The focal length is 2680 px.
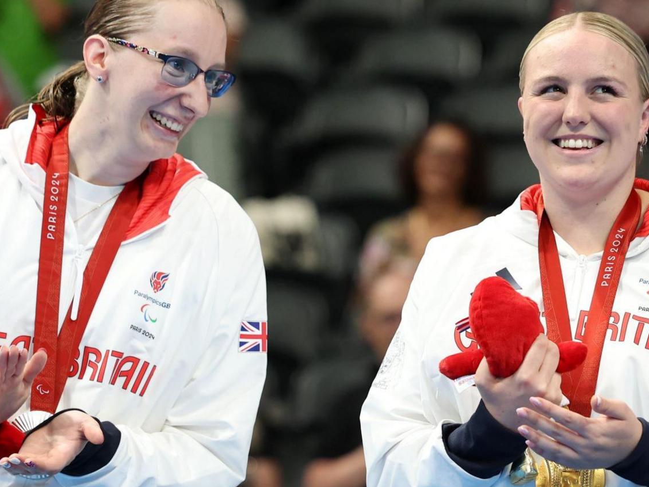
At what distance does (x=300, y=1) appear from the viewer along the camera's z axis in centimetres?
1913

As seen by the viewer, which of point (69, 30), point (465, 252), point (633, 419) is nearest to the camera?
point (633, 419)

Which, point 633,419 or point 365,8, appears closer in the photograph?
point 633,419

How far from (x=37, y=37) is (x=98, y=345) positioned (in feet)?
33.9

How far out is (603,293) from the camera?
5875 millimetres

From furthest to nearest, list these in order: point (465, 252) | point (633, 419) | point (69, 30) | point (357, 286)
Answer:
1. point (69, 30)
2. point (357, 286)
3. point (465, 252)
4. point (633, 419)

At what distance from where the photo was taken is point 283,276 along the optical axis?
14521 millimetres

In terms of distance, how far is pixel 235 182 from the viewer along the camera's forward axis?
15072 mm

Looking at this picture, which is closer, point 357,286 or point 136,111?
point 136,111

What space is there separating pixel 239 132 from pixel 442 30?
2.90 metres

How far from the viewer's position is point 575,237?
20.3ft

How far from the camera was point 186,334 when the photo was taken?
6179mm

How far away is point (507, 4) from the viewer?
59.9ft

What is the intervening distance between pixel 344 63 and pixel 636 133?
41.4ft

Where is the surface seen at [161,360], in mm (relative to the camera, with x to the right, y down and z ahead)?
(-371, 265, 6092)

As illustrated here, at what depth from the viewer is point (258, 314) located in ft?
20.9

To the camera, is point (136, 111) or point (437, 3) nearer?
point (136, 111)

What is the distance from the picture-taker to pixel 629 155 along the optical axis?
611 cm

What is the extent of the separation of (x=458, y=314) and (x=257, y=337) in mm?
549

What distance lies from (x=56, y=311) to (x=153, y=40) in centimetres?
70

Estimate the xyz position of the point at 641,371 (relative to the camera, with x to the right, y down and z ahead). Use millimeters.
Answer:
(678, 273, 5722)

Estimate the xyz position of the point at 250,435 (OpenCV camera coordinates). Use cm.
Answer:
(-17, 45, 626)

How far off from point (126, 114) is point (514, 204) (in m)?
0.97
